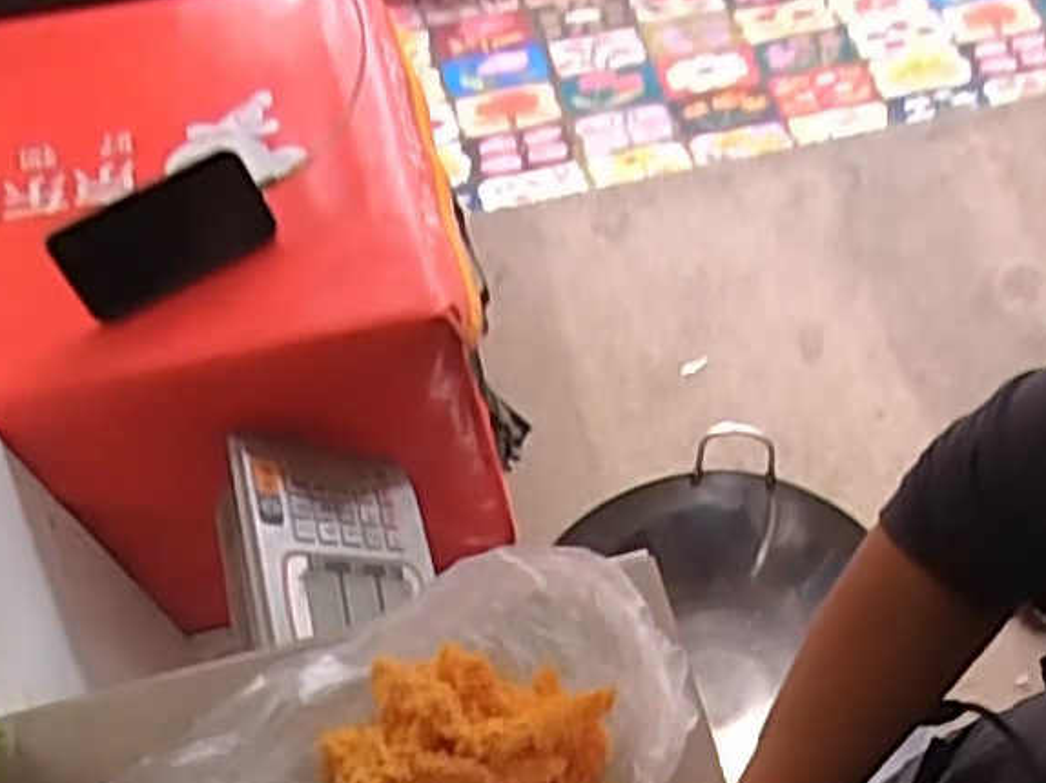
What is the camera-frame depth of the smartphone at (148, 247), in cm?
90.0
